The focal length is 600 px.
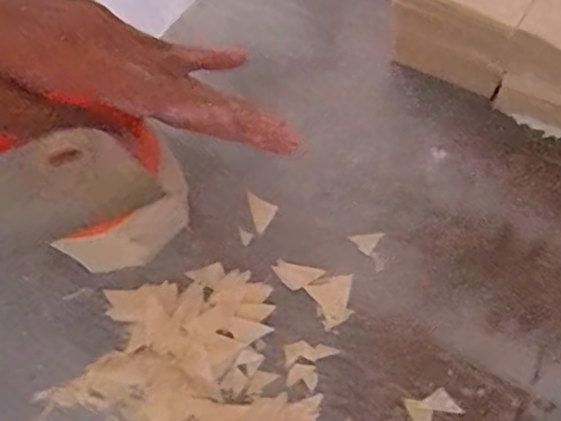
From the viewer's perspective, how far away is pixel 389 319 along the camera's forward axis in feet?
1.11

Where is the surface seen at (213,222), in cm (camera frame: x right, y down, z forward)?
(-3.9, 0.7, 37.7)

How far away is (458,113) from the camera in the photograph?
0.39 m

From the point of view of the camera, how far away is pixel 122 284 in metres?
0.36

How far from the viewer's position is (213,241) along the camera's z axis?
1.219ft

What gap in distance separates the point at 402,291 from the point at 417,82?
0.488 ft

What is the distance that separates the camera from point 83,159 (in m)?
0.37

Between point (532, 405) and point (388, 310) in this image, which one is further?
point (388, 310)

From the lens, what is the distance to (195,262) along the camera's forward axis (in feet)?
1.21

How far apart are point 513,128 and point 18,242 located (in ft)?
1.02

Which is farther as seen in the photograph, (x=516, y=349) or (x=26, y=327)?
(x=26, y=327)

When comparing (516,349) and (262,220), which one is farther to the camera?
(262,220)

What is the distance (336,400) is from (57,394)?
15.2 cm

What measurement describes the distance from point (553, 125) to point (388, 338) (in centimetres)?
17.2

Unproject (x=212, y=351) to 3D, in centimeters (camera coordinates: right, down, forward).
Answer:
(-3.6, 7.8, 34.3)

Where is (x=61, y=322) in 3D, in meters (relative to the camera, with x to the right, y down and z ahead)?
(-0.121, 0.063, 0.364)

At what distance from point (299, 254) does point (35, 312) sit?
0.15 meters

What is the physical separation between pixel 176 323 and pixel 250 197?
8.6cm

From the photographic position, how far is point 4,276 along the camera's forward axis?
37.2cm

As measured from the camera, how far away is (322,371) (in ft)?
1.09

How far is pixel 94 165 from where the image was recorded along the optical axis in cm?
36.8
